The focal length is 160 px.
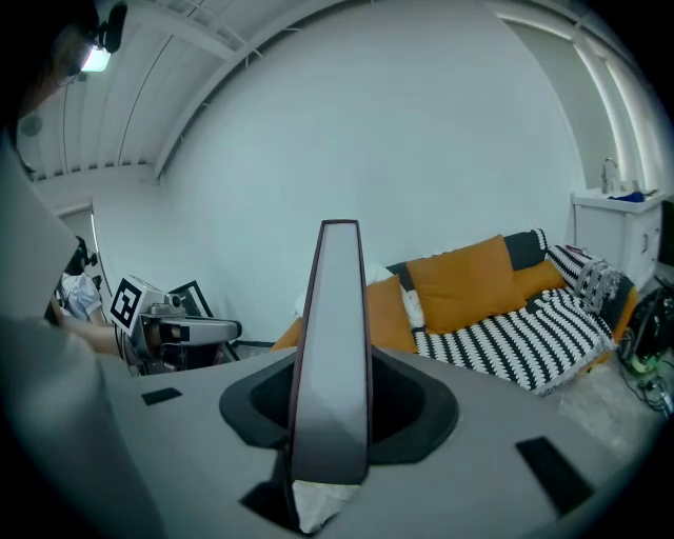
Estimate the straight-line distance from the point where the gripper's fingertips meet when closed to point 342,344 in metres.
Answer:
0.033

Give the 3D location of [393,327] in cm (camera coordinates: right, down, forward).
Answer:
(25.3, 26.7, 67.3)

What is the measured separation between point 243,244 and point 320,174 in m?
0.848

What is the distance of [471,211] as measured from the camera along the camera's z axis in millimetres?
695

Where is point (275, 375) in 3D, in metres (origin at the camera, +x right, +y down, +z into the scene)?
(-0.030, 0.051, 0.065)

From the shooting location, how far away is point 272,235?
110.9 cm

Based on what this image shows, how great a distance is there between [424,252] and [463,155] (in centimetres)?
59.7

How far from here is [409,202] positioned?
2.607 ft

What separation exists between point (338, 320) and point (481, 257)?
86.5 centimetres

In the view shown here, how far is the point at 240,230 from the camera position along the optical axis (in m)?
1.186

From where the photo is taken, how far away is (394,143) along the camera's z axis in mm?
711

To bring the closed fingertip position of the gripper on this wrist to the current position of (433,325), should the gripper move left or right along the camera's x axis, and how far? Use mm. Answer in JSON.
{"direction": "right", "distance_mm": 461}

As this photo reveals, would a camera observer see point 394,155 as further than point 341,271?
Yes

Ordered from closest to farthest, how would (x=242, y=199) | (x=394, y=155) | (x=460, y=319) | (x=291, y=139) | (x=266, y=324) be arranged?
(x=460, y=319)
(x=394, y=155)
(x=291, y=139)
(x=242, y=199)
(x=266, y=324)

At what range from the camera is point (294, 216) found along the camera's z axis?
1015 mm

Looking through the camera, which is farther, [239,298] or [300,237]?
[239,298]

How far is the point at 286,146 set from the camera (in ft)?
2.883

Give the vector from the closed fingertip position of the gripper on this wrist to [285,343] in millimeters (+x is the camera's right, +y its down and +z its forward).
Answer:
(-259, 334, 651)

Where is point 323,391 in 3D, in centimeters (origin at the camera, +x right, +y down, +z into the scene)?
(-0.6, 5.8, 6.5)

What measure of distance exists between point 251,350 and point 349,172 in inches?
85.25

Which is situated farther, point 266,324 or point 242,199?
point 266,324

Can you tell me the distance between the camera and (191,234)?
1.467 meters

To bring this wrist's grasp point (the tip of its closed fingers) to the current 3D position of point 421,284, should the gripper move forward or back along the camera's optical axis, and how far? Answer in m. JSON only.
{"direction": "forward", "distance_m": 0.628}

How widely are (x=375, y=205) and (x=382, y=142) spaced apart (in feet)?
1.200

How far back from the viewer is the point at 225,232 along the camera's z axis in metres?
1.249

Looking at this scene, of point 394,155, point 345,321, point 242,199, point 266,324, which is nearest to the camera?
point 345,321

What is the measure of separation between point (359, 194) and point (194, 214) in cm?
178.7
